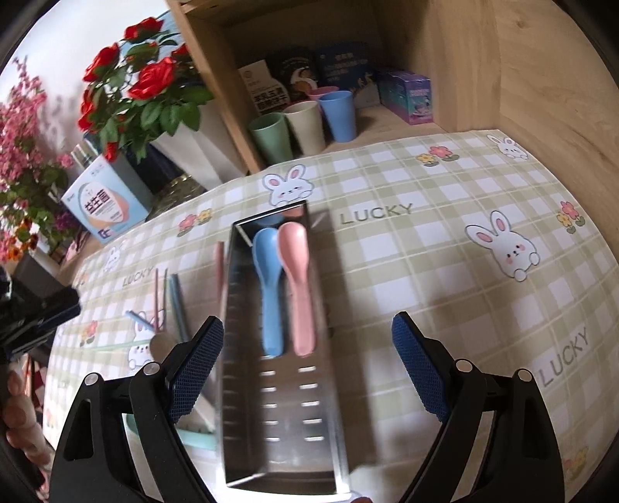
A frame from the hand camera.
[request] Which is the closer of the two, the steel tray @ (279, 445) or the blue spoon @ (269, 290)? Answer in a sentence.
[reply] Of the steel tray @ (279, 445) and the blue spoon @ (269, 290), nearest the camera position is the steel tray.
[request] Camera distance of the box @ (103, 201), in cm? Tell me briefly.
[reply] From the lens, the box @ (103, 201) is about 47.8cm away.
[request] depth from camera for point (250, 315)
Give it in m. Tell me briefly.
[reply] The camera sees point (250, 315) at a depth of 0.240m.
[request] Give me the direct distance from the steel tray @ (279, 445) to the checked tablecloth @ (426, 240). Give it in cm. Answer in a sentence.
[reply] A straight line from the steel tray @ (279, 445) to the checked tablecloth @ (426, 240) would be 24.5cm long.
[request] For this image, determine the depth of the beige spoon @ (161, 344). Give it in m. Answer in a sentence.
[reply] The distance from the camera to the beige spoon @ (161, 344) is 0.233m.
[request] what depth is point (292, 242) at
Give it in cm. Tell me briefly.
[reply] Point (292, 242) appears at a camera distance of 25.4cm.
